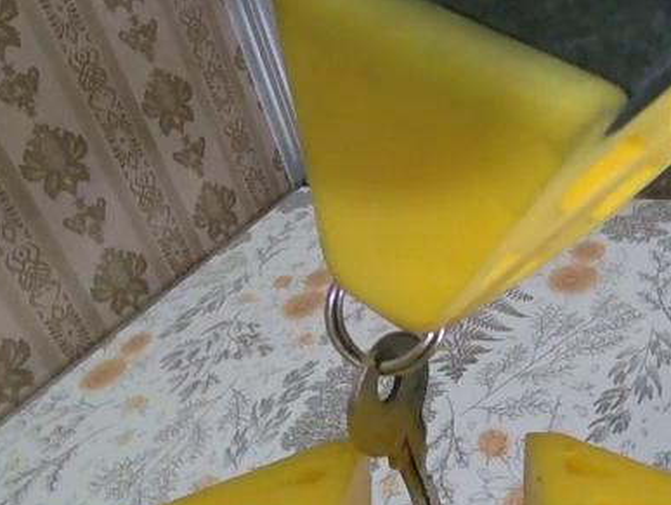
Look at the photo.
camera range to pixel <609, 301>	49.1 cm.
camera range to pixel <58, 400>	61.2 cm.
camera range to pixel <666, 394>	40.1 cm.
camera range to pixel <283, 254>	71.7 cm.
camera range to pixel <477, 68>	5.1 cm.
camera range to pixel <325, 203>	7.4 cm.
